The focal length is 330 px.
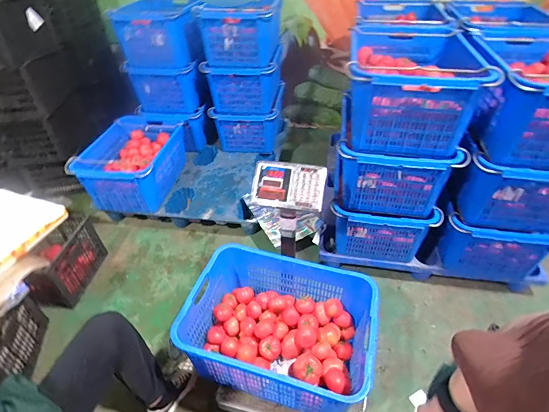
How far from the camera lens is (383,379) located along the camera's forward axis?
4.502 ft

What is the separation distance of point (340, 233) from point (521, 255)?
737mm

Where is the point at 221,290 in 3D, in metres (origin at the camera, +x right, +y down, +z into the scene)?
(-0.225, 0.355, 1.430)

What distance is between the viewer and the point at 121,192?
6.565 feet

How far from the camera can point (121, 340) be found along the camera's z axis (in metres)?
1.171

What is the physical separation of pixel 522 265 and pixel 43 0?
2975 mm

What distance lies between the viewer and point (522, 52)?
1.190 meters

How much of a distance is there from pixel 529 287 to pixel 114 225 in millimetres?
2433

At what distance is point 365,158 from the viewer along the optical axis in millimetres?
1222

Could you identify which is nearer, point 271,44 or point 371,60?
point 371,60

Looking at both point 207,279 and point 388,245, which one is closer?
point 207,279

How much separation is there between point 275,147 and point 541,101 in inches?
65.08

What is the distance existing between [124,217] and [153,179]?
2.112ft

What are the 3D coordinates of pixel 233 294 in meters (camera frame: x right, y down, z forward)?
(-0.180, 0.382, 1.468)

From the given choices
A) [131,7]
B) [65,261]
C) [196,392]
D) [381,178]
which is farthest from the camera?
[131,7]

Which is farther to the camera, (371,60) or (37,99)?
(37,99)

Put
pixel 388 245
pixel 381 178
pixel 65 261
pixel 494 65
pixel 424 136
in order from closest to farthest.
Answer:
pixel 494 65, pixel 424 136, pixel 381 178, pixel 388 245, pixel 65 261

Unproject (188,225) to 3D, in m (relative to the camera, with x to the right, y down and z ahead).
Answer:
(-0.564, 0.128, 2.195)

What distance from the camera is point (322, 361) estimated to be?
1.220 meters

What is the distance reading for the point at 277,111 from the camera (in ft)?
7.138

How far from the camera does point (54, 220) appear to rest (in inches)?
73.87

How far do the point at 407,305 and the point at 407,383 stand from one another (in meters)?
0.325

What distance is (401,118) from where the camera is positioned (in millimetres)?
1091
